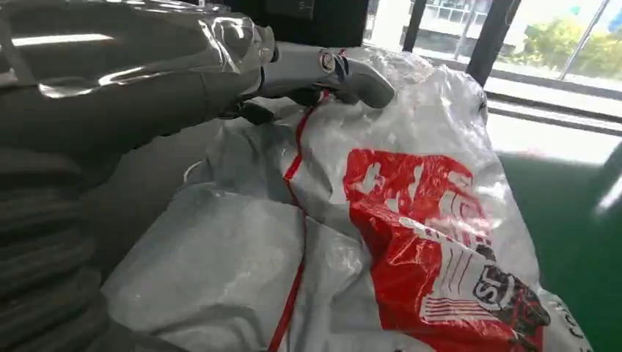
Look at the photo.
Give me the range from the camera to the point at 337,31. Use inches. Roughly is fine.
10

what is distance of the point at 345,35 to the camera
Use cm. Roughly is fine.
26

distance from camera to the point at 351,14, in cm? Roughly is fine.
25

